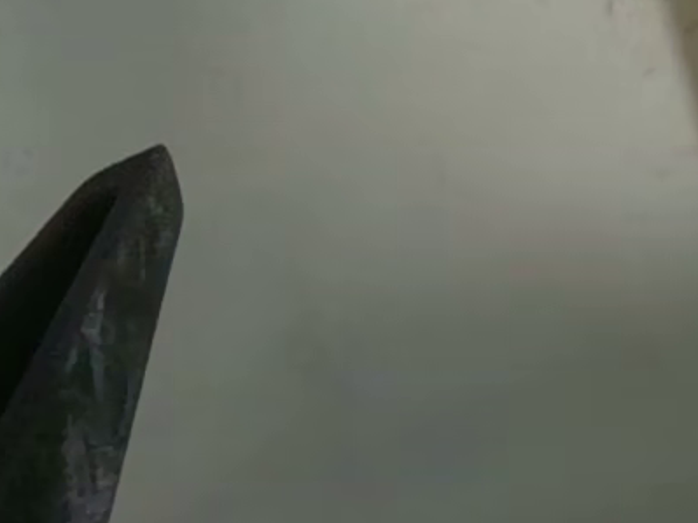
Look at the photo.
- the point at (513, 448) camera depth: 150 mm.
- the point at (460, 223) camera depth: 151 mm.
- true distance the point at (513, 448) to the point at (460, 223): 31 mm.
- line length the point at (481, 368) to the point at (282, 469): 31 mm.
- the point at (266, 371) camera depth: 157 mm.
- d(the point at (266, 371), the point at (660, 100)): 64 mm.
